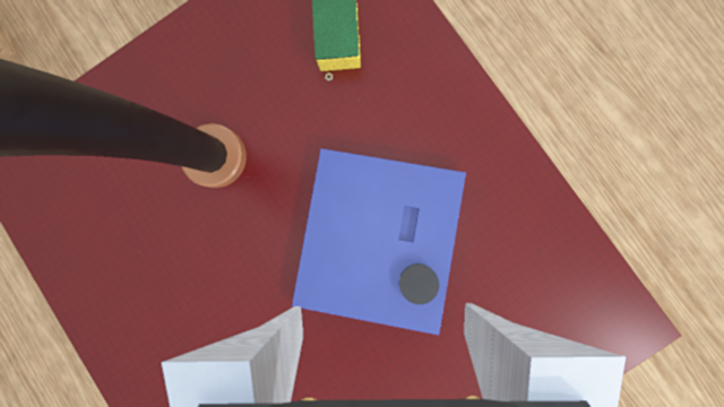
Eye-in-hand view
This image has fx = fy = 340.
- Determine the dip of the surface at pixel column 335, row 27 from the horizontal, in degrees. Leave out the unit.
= 0
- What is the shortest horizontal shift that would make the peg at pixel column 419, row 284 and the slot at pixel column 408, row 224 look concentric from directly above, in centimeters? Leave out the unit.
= 7.9
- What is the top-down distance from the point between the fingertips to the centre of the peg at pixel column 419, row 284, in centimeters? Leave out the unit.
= 6.6
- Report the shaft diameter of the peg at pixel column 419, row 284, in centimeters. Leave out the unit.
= 5.1
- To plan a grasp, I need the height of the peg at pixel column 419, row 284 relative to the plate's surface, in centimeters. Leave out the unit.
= 1.3
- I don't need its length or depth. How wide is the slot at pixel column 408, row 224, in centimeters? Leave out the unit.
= 2.0
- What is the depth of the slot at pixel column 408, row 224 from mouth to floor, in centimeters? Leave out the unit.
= 0.9
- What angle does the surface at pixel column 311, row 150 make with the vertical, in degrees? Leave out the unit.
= 90
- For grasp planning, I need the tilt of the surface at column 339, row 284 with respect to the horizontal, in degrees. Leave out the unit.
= 0
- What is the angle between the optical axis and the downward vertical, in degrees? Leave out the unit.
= 4
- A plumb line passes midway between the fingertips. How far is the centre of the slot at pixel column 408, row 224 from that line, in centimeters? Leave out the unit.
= 4.9
